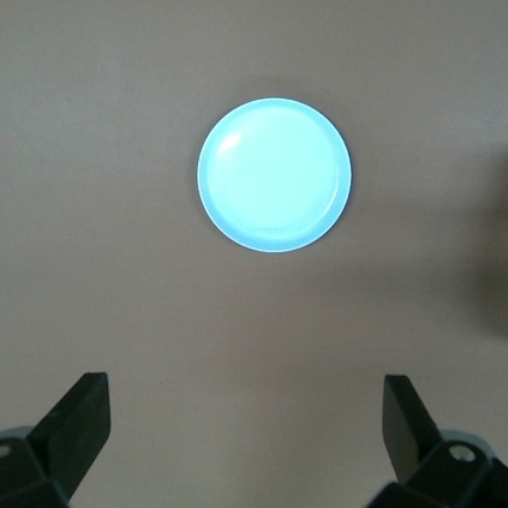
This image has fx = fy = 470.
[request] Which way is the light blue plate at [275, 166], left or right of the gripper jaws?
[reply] right
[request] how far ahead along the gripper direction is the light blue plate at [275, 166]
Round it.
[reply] approximately 0.42 m
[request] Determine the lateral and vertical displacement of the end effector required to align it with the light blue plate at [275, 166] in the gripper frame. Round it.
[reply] 0.01 m to the right, 0.10 m up
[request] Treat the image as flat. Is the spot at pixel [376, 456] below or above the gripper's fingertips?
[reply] below
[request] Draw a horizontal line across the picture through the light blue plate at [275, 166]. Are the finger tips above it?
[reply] no
